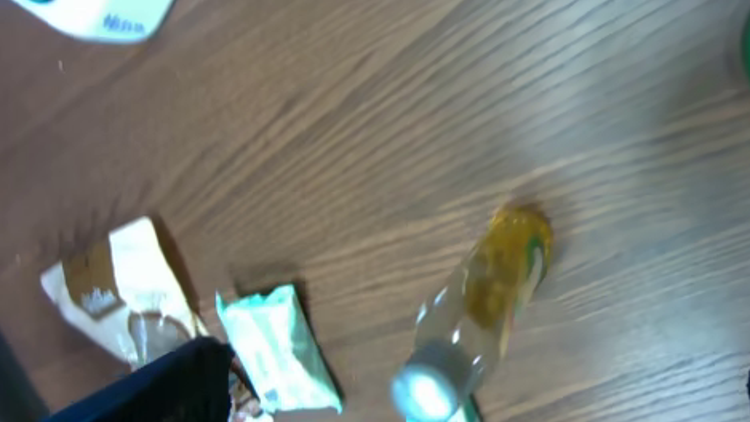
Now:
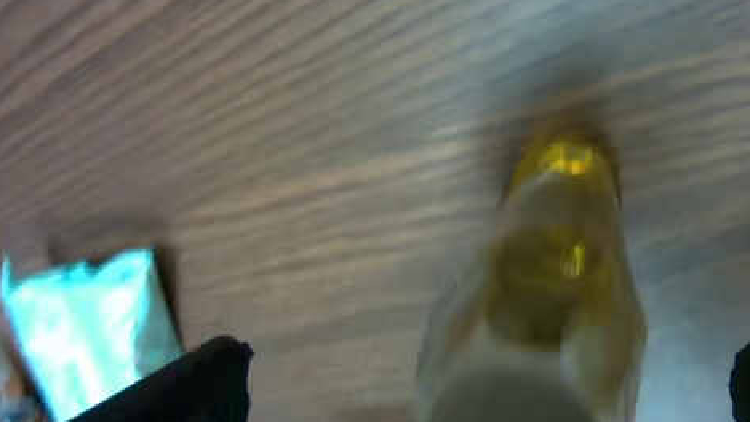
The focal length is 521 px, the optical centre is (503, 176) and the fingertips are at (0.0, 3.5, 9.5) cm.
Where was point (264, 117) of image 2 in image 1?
[347, 202]
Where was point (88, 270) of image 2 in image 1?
[261, 298]
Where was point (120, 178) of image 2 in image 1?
[271, 242]
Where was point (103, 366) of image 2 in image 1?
[275, 353]
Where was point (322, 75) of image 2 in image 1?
[376, 177]
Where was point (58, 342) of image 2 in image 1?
[250, 341]
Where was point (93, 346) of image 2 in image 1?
[269, 340]
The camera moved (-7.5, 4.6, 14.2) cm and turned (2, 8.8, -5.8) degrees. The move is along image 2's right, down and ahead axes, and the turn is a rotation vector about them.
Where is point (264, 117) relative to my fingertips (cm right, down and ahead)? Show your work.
Match in image 1: (347, 202)
Lens distortion: small
Without the rotation = (347, 202) rotated by (-2, -8.8, 5.8) degrees = (252, 201)
Parallax in y = 201 − 117 = 84 px
Pixels from centre = 201 − 176 = 25 px
Depth = (focal length × move down − pixels from centre × move ahead) / parallax = (521 × 4.6 − 25 × 14.2) / 84 = (2396.6 − 355) / 84 = 2041.6 / 84 = 24.3 cm
Right of the camera = (x − centre x) × depth / focal length = (264 − 503) × 24.3 / 521 = -11.1 cm
Down from the camera = (y − centre y) × depth / focal length = (117 − 176) × 24.3 / 521 = -2.8 cm
Offset = (right, down, depth) − fingertips = (-11.1, -2.8, 24.3) − (0.0, 3.5, 9.5) = (-11.1, -6.3, 14.8) cm
Between the fingers? no
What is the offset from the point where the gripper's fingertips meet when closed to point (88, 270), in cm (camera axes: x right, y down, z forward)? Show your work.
Match in image 1: (261, 298)
Lens distortion: small
Without the rotation = (261, 298) rotated by (-2, -8.8, 5.8) degrees = (139, 298)
Parallax in x = 139 − 88 = 51 px
Pixels from centre = 139 − 503 = -364 px
Depth = (focal length × move right − pixels from centre × move ahead) / parallax = (521 × (-7.5) − (-364) × 14.2) / 51 = (-3907.5 − (-5168.8)) / 51 = 1261.3 / 51 = 24.7 cm
Right of the camera ≈ -20.0 cm
Down from the camera ≈ 4.6 cm
Offset = (right, down, depth) − fingertips = (-20.0, 4.6, 24.7) − (0.0, 3.5, 9.5) = (-20.0, 1.1, 15.2) cm
Between the fingers? no
